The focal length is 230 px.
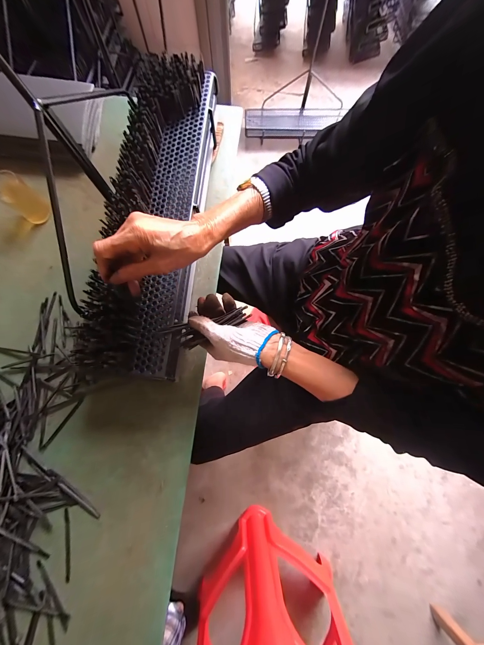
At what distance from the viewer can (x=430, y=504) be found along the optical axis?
36.21 inches

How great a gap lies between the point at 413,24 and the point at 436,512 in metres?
2.441

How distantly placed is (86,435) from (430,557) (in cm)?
133.4

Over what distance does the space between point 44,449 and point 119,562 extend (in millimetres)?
226

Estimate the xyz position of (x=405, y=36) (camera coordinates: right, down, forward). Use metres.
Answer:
(0.937, -1.636, 1.298)

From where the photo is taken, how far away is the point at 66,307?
0.457 m

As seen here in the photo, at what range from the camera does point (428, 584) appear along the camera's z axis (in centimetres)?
87.6

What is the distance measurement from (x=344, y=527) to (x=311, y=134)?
1868mm

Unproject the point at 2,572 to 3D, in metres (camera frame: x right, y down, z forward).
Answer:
(-0.378, 0.393, 0.357)

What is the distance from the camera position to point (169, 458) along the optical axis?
40.6 cm

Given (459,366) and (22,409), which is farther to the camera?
(22,409)

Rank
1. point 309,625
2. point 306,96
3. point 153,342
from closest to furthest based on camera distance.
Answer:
point 153,342 < point 309,625 < point 306,96

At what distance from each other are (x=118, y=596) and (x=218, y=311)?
0.480 metres

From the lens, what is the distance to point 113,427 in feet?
1.344

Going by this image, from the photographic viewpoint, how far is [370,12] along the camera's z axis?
3.850ft

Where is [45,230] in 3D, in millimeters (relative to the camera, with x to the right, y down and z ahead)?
(-418, -197, 483)

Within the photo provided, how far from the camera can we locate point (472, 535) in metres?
0.912

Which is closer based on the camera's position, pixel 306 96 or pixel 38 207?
pixel 38 207

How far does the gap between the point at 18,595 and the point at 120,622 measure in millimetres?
164

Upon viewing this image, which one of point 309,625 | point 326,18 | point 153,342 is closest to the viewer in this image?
point 153,342

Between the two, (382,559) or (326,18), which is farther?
(326,18)

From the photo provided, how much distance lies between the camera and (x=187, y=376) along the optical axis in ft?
1.419

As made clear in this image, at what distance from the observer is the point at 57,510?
0.381m
